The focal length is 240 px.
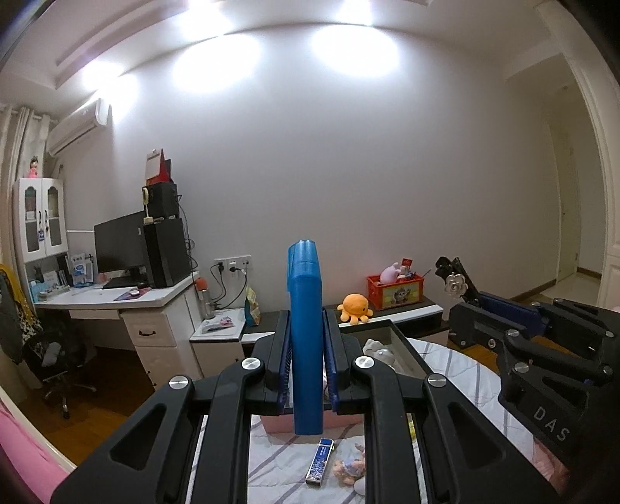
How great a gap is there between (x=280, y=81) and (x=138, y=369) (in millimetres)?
2359

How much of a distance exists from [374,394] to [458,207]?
6.049 ft

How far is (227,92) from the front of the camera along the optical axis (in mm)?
1264

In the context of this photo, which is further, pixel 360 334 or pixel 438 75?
pixel 438 75

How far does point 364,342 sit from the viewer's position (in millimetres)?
502

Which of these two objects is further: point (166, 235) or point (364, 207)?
point (364, 207)

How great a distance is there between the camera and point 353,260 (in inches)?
58.69

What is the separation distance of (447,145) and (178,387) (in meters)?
1.929

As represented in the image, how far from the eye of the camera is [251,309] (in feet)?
4.345

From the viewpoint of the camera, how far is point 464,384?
0.999ft

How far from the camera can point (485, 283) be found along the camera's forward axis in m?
1.593

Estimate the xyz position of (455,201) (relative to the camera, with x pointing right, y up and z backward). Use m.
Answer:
(1.104, 0.390, -1.466)

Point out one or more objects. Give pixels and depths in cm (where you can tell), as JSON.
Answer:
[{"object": "blue case", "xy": [306, 333], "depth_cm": 10.1}, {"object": "pink bin", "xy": [275, 423], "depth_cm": 28.6}, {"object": "small blue-and-white box", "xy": [320, 461]}]

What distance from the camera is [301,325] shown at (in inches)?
4.04

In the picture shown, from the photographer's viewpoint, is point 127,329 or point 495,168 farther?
point 495,168

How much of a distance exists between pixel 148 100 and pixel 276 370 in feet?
6.643

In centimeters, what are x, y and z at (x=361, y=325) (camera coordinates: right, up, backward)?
(12.8, -15.8, -50.9)

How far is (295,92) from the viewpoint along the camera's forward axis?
50.94 inches
